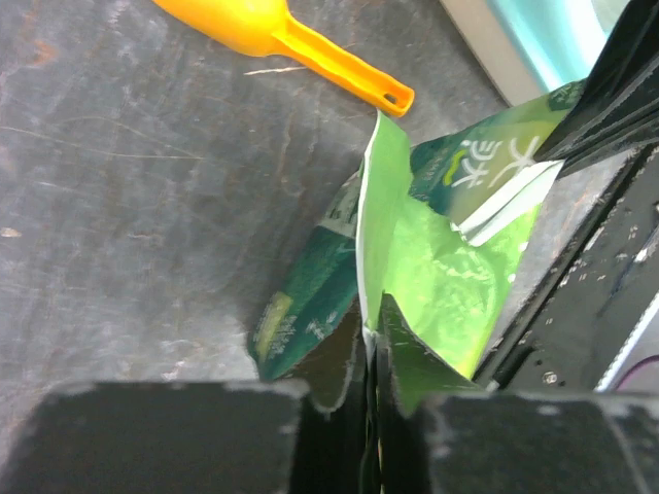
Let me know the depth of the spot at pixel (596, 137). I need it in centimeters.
16 centimeters
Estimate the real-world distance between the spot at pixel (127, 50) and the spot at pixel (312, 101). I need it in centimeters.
14 centimeters
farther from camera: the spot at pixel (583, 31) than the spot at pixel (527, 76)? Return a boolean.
false
